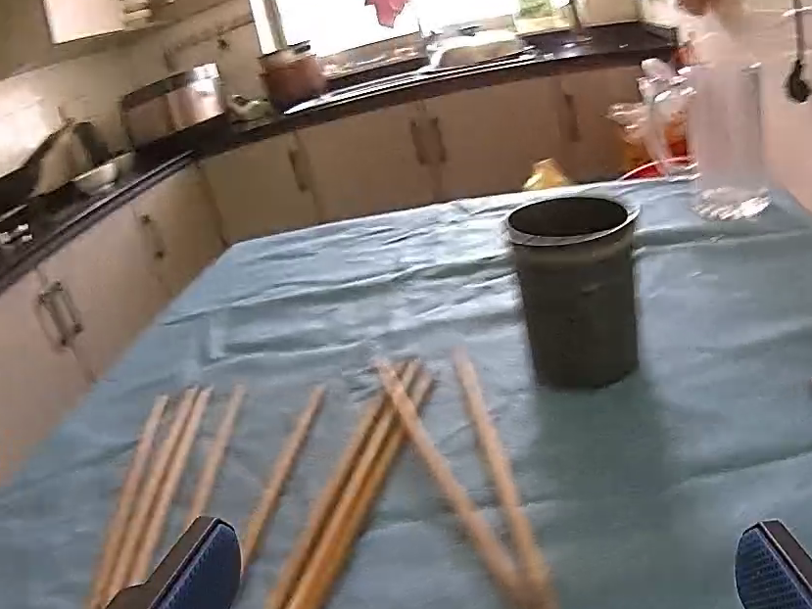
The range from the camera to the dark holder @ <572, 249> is 31.8 centimetres.
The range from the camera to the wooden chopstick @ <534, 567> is 24.9 centimetres.
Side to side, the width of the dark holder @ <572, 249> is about 6.7 centimetres.
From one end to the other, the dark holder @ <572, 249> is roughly 12.4 centimetres.
